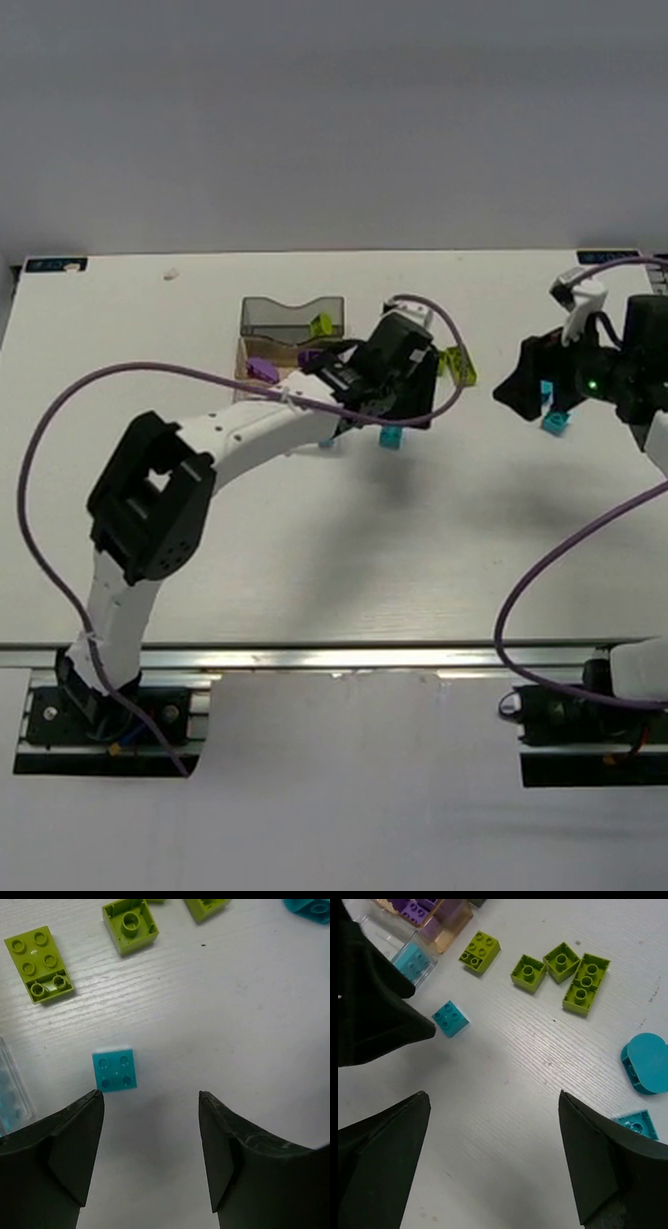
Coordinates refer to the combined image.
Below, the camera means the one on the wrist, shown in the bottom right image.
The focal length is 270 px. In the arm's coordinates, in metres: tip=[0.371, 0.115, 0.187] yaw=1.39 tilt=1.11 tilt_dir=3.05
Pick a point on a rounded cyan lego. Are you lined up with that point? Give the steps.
Rounded cyan lego: pixel (651, 1064)
Spot straight below the gripper: (527, 1112)
Gap right in the image ≈ 0.129 m
Gap up in the image ≈ 0.045 m
Image right, in the arm's axes = (cos(yaw), sin(yaw)) = (cos(1.39), sin(1.39)) = (0.180, 0.984)
Image up, in the arm's axes = (-sin(yaw), cos(yaw)) = (-0.984, 0.180)
Move = gap right × image right + gap up × image up = 0.129 × (0.180, 0.984) + 0.045 × (-0.984, 0.180) = (-0.021, 0.135) m
Goal = tip + move = (0.371, 0.115) + (-0.021, 0.135) = (0.350, 0.250) m
Distance to move = √((-0.021)² + 0.135²) = 0.137 m
Lined up (within 0.02 m)? 0.137 ≥ 0.02, so no
